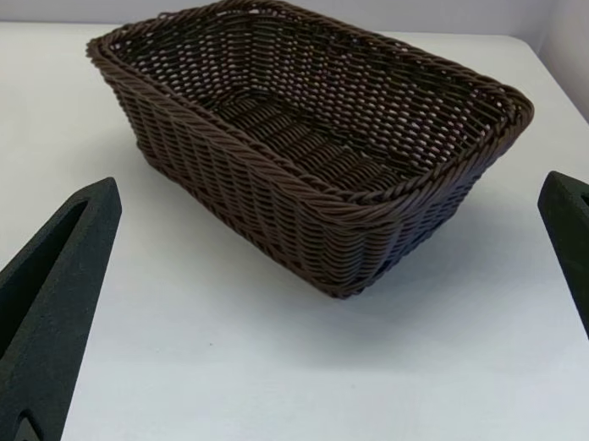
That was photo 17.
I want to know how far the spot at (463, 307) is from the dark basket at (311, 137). distance from the spot at (463, 307) to the dark basket at (311, 137) is roughly 208 millimetres
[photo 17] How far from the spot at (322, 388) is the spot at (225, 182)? The direct distance between the spot at (225, 182) and the spot at (322, 388) works out to 141 millimetres.
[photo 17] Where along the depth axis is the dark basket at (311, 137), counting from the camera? The camera is separated from the dark basket at (311, 137) by 476 millimetres.
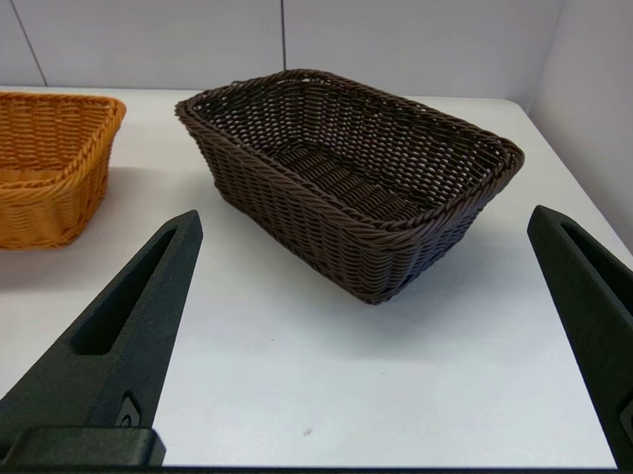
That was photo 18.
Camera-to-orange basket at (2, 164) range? In camera coordinates, the orange basket at (2, 164) has a depth of 495 millimetres.
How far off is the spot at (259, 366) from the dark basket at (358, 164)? The distance separating the dark basket at (358, 164) and the spot at (259, 366) is roughly 271 millimetres.
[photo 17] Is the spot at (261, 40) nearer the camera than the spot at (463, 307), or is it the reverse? Between the spot at (261, 40) and the spot at (463, 307), the one closer to the camera is the spot at (463, 307).
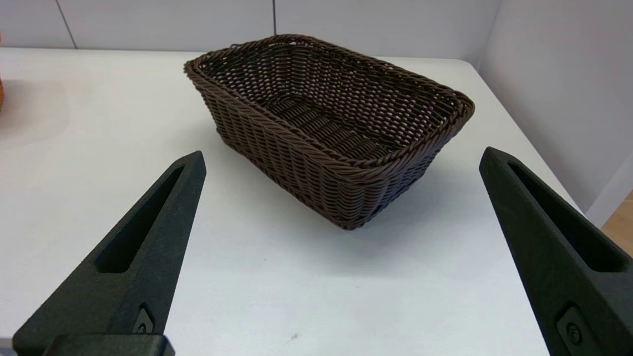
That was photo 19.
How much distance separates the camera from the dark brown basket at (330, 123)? The distance from the camera to the dark brown basket at (330, 123) comes out to 482 millimetres.
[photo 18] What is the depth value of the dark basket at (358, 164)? The dark basket at (358, 164) is at a depth of 484 millimetres.
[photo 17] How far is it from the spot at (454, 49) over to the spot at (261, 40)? In the real scene, the spot at (454, 49) and the spot at (261, 40) are separated by 261 millimetres, point to point.
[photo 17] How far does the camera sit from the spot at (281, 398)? The distance between the lens and the spot at (281, 398) is 284 millimetres.
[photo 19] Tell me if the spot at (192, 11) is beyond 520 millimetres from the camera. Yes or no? Yes
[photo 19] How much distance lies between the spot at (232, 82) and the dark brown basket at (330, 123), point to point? The dark brown basket at (330, 123) lies at a distance from the spot at (232, 82) of about 138 millimetres.
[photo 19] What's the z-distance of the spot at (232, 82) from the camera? The estimated depth of the spot at (232, 82) from the camera is 459 millimetres.
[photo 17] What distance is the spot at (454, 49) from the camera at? The spot at (454, 49) appears at a camera distance of 643 millimetres.
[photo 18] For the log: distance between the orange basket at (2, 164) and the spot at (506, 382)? The distance from the orange basket at (2, 164) to the spot at (506, 382) is 563 millimetres.
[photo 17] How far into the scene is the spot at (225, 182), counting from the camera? The spot at (225, 182) is at a depth of 350 millimetres.
